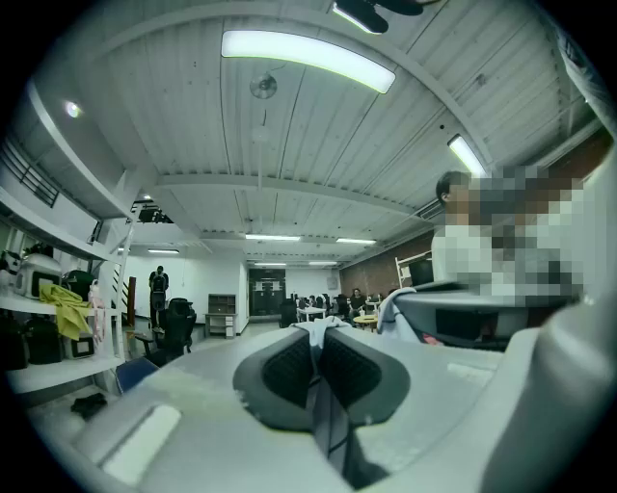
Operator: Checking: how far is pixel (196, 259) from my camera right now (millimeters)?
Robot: Pixel (196, 259) appears at a camera distance of 3885 mm.
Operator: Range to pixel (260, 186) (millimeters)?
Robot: Relative to the camera, pixel (260, 186) sits at a depth of 1774 mm.
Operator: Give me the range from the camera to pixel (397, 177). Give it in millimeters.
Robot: Pixel (397, 177) is at a depth of 2019 mm.
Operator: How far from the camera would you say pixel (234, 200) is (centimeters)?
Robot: The camera is separated from pixel (234, 200) by 234.5 cm.
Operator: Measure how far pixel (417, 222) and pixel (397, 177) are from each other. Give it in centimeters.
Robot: The real-world distance between pixel (417, 222) and pixel (397, 177) is approximately 203.9 cm.
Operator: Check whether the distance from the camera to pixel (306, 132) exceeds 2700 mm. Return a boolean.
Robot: false
